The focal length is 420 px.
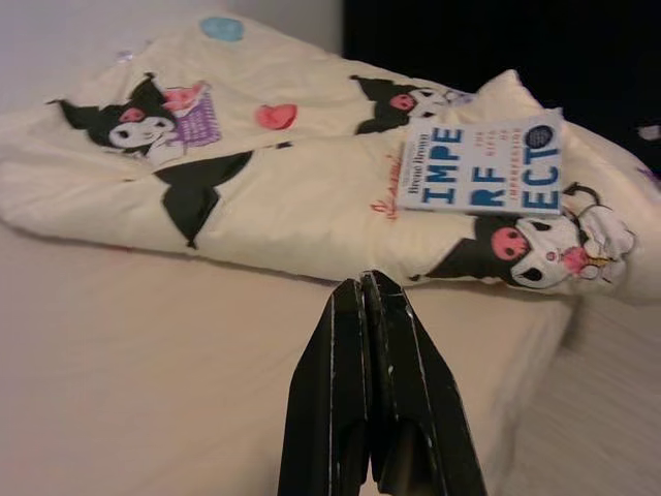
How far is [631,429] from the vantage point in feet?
2.623

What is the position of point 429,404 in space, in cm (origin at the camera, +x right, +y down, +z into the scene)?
(1.4, 2.5, 6.8)

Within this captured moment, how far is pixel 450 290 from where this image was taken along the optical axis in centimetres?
51.0

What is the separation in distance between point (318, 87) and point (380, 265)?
42.1 centimetres

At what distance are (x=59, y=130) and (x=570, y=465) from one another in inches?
40.33

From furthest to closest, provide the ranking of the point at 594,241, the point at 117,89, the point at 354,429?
1. the point at 117,89
2. the point at 594,241
3. the point at 354,429

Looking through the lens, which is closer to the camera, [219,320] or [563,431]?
[219,320]

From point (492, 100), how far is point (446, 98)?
0.143m

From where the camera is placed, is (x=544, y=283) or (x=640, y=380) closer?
(x=544, y=283)

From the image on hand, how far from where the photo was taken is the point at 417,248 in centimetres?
47.4

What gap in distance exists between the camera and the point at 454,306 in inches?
19.52

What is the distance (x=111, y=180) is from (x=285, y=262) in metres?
0.247

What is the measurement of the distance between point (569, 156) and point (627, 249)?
0.428 feet

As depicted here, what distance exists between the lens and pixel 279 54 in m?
0.822

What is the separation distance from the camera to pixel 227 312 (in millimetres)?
481

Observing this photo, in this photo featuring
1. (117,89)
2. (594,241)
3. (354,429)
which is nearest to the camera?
(354,429)

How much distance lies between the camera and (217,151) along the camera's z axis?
2.101 ft

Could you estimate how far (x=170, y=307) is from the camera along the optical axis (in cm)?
48.3

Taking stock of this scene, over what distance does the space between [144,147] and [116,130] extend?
0.192ft

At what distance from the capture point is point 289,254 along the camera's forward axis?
487 mm

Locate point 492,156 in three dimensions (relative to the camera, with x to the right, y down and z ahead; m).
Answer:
(0.190, -0.112, 0.528)

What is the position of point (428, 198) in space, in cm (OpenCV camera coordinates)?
(10.9, -5.9, 52.1)

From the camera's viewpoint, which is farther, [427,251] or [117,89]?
[117,89]
